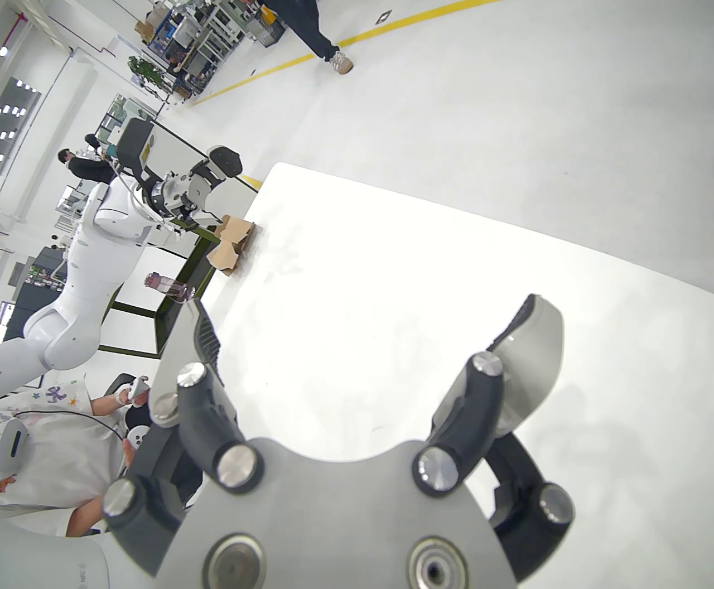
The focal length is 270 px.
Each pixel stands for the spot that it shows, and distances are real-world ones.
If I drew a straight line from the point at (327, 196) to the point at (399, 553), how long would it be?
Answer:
54.8cm.
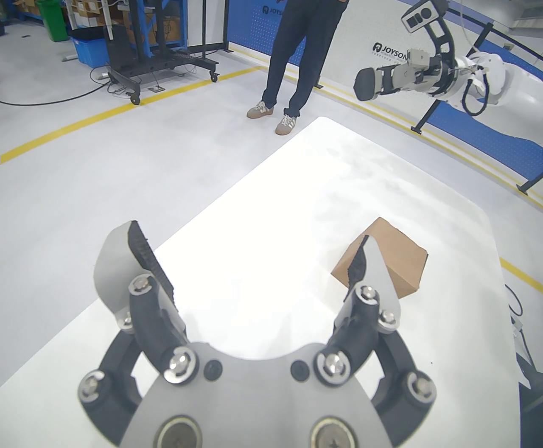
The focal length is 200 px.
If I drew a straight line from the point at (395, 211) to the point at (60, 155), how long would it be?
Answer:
174.0cm.
